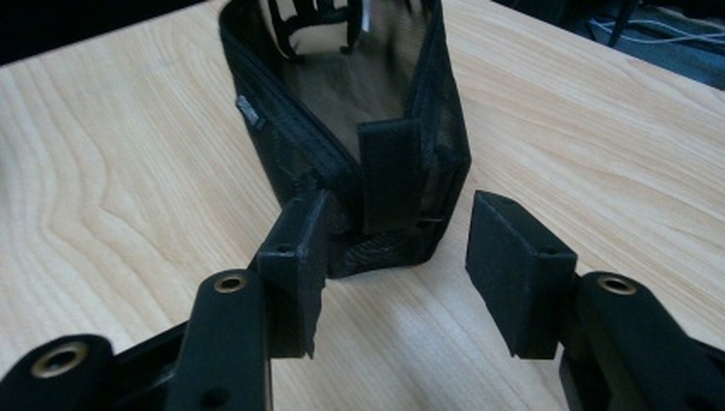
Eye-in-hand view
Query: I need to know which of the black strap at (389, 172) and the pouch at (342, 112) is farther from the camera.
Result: The pouch is the more distant one.
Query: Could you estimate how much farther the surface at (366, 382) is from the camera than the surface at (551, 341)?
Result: The surface at (366, 382) sits 6.5cm further back.
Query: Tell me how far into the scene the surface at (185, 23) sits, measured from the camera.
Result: 33.1cm.
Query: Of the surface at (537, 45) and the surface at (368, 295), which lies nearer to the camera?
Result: That would be the surface at (368, 295).
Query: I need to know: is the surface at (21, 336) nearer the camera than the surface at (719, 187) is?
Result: yes
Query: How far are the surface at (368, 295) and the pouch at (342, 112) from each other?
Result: Somewhere around 12.5cm.
